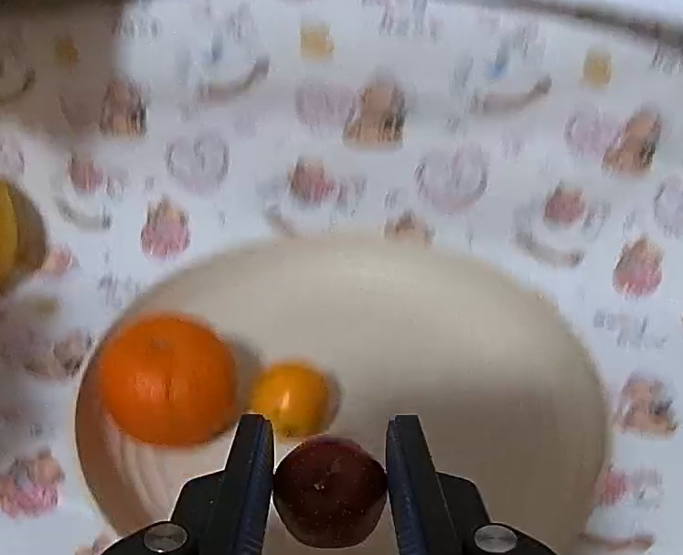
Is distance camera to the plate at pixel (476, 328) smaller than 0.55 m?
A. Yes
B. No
A
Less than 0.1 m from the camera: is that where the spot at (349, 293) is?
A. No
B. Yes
A
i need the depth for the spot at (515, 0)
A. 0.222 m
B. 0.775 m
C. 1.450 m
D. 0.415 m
A
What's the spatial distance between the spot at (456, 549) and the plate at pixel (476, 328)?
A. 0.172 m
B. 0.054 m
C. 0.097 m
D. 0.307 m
A
